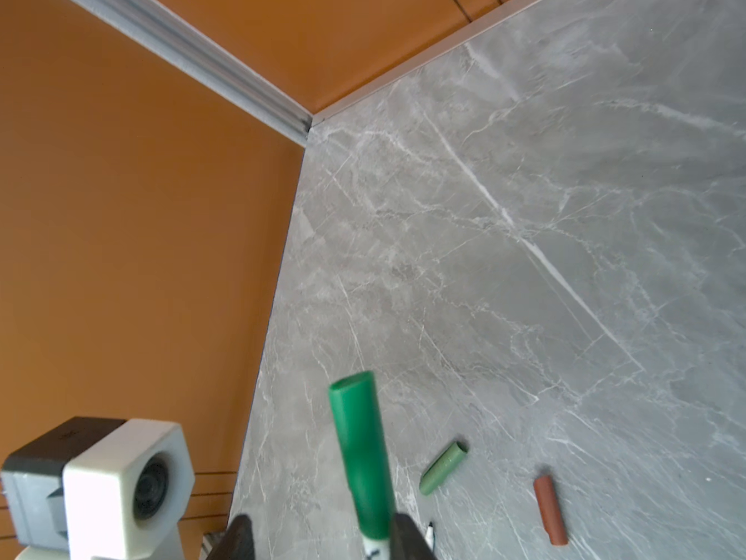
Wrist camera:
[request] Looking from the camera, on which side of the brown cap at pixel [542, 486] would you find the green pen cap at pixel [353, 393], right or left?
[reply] left
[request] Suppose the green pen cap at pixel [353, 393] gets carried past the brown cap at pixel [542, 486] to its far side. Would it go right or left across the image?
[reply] right
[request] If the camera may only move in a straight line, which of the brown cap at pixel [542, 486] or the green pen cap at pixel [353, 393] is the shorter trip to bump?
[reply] the green pen cap
